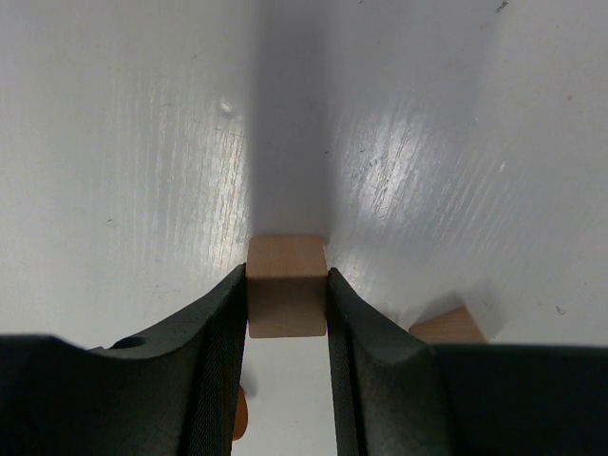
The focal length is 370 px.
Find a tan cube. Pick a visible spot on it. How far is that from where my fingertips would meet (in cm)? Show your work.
Where the fingertips would meet: pixel (287, 274), depth ≈ 14.9 cm
Tan cube: pixel (286, 265), depth ≈ 14.0 cm
Forward = object depth − fingertip depth = 14.0 − 14.9 = -0.9 cm
Right of the fingertips ≈ 0.0 cm
Down from the fingertips ≈ -0.4 cm
Straight-line distance = √(forward² + right² + down²) = √((-0.9)² + 0.0² + (-0.4)²) = 1.0 cm
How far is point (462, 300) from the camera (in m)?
0.174
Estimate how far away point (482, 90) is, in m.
0.131
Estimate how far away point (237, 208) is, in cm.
15.5
